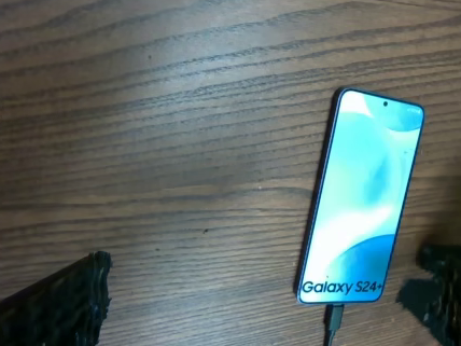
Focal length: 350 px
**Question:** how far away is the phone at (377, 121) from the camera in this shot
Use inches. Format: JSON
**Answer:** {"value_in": 9.7}

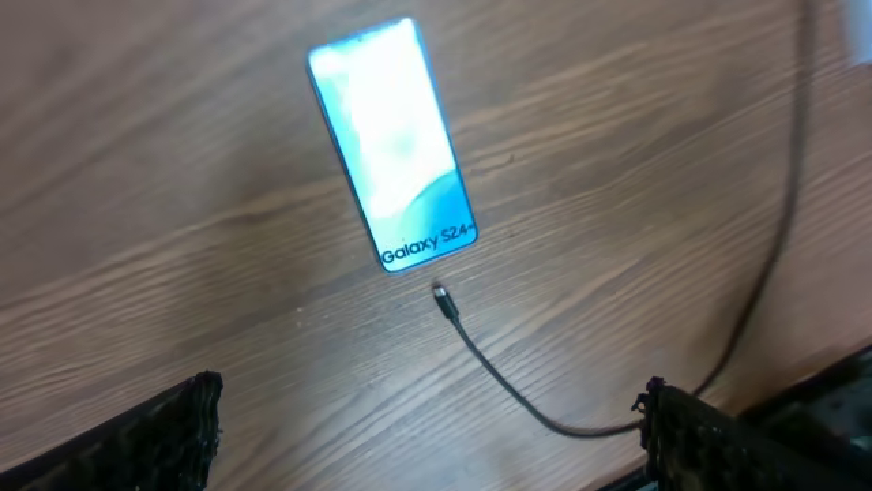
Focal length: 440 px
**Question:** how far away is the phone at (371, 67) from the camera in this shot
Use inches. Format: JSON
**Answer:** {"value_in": 11.1}

